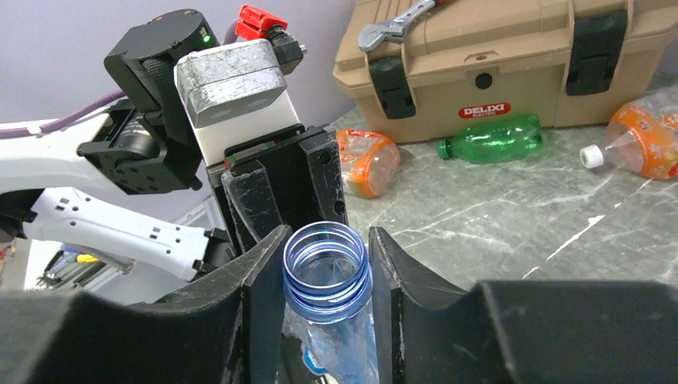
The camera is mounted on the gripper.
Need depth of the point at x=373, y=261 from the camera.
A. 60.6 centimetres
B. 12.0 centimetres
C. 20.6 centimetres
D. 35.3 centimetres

B. 12.0 centimetres

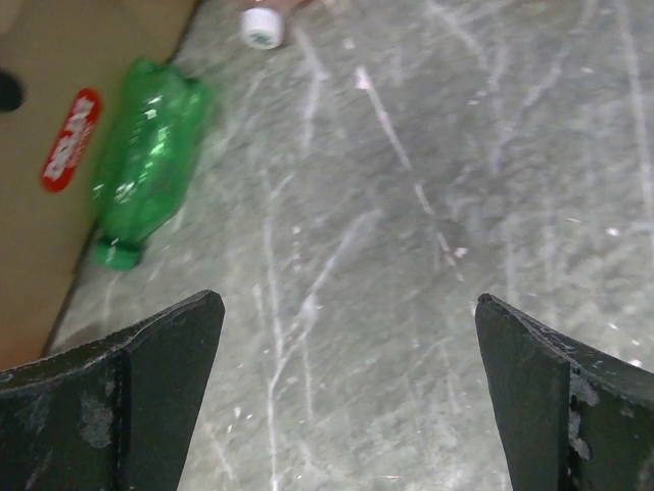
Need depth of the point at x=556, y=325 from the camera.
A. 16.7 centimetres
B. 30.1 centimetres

B. 30.1 centimetres

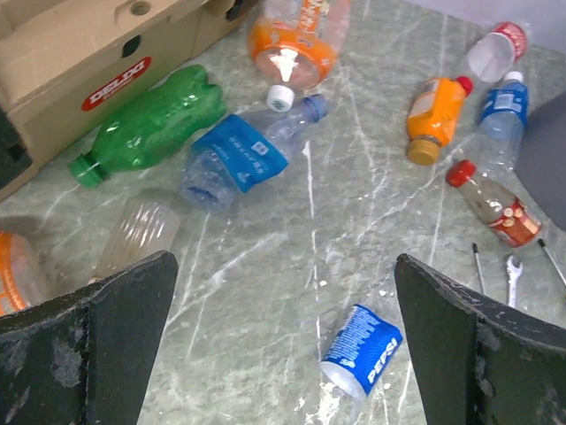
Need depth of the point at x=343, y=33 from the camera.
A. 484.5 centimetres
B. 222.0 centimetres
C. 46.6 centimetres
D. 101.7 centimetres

C. 46.6 centimetres

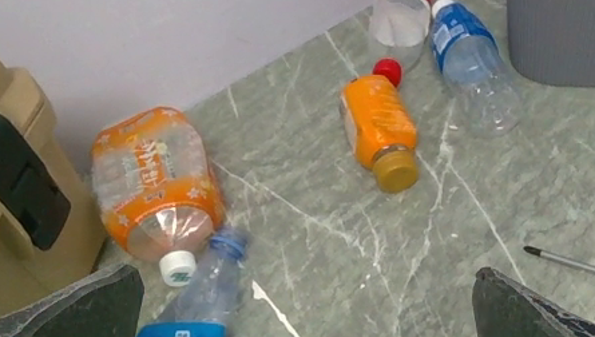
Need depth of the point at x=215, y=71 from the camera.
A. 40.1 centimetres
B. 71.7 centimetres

B. 71.7 centimetres

